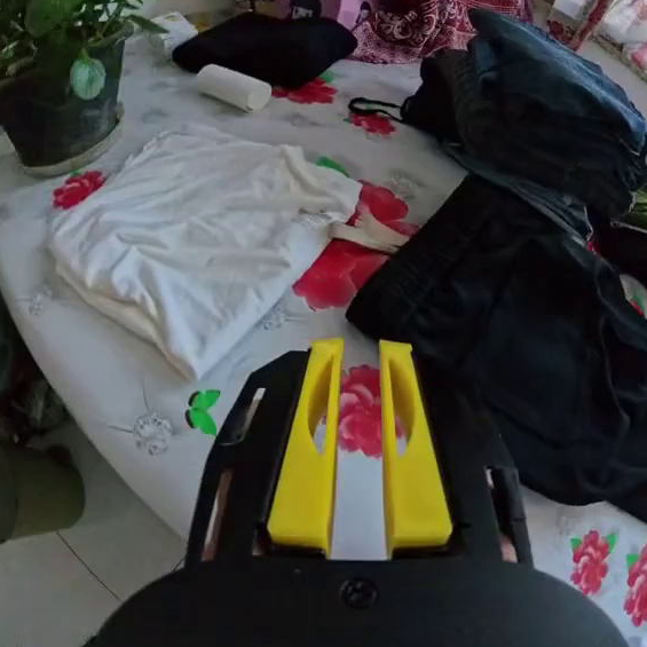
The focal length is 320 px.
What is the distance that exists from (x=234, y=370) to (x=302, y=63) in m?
0.504

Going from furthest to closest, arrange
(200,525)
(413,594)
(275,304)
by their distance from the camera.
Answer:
(275,304)
(200,525)
(413,594)

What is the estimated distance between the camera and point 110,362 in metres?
0.237

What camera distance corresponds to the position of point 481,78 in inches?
12.04

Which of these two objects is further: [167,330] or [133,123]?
[133,123]

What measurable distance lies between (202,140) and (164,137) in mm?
60

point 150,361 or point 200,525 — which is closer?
point 200,525

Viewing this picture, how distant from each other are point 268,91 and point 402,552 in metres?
0.553

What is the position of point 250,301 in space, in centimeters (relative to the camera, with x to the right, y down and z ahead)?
(-6.1, -1.8, 26.7)

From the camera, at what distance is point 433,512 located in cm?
6.0

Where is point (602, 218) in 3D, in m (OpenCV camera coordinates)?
(0.520, -0.212, 0.442)

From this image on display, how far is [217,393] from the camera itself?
0.241 meters

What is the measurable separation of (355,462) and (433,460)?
182 millimetres

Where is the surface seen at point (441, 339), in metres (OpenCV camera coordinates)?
(0.105, 0.014, 0.275)

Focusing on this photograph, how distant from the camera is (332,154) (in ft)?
1.325

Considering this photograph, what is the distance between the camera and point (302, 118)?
1.437ft

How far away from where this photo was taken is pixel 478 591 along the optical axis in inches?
1.55

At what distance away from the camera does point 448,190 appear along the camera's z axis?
412mm

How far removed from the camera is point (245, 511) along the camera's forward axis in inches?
2.51

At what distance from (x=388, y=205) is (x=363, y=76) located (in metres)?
0.421

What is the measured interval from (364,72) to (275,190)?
0.484 metres

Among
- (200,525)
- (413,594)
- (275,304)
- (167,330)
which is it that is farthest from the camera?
(275,304)

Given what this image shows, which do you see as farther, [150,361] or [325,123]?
[325,123]
